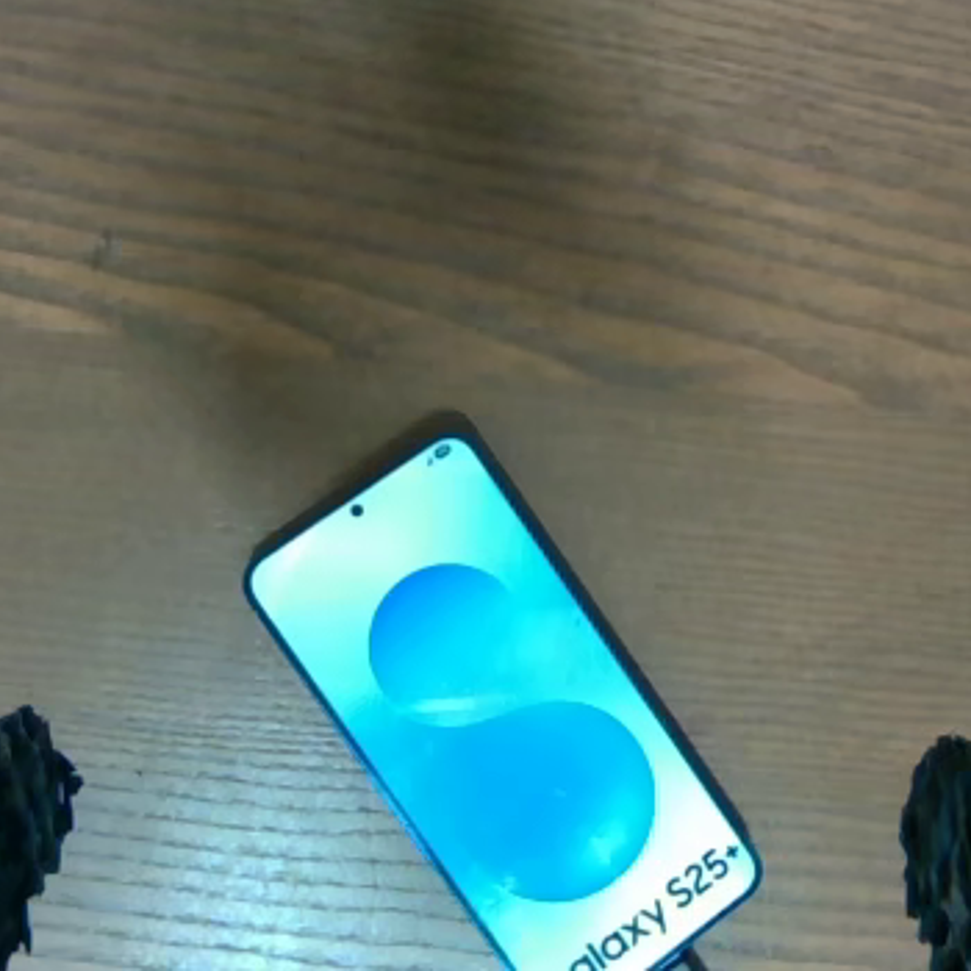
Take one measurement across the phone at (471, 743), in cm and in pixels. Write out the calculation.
Actual span ≈ 7.5 cm
Opposite edges: (389, 800), (618, 644)
Span in the image = √((618 − 389)² + (800 − 644)²) = 277 px
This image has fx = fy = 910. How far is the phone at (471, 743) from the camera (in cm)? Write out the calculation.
Depth = focal length × actual span ÷ span in the image = 910 × 7.5 ÷ 277 = 24.6 cm
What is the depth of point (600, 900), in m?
0.247
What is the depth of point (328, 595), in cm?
24.3
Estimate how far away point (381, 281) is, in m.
0.259
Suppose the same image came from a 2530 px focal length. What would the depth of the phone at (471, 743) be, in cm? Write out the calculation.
Depth = focal length × actual span ÷ span in the image = 2530 × 7.5 ÷ 277 = 68.5 cm
